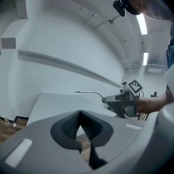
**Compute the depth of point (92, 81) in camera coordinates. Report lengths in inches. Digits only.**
65.0

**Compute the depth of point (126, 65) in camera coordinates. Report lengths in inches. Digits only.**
135.6

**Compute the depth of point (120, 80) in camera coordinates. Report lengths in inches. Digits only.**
125.8

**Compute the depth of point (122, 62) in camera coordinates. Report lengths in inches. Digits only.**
126.9

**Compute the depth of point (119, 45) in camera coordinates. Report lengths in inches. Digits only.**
73.9

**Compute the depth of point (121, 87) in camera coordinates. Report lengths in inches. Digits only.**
149.2

